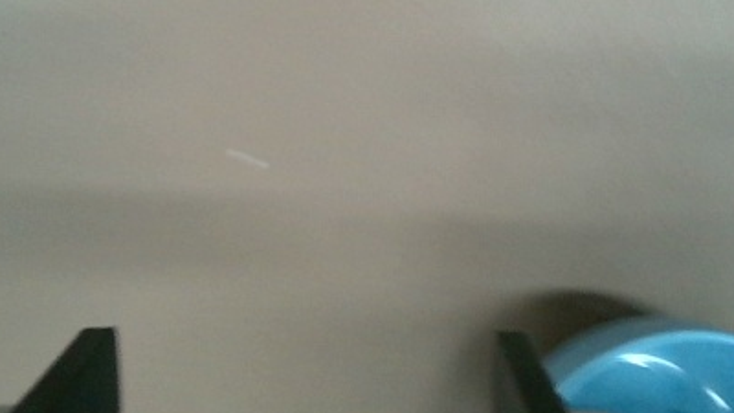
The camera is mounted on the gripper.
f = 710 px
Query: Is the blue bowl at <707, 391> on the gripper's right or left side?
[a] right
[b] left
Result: [a] right
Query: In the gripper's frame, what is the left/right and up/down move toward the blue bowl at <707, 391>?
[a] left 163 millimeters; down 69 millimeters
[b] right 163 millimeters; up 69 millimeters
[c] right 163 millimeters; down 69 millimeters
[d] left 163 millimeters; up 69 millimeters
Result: [c] right 163 millimeters; down 69 millimeters
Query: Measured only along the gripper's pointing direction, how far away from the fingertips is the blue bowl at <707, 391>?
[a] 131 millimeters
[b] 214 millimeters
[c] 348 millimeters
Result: [a] 131 millimeters
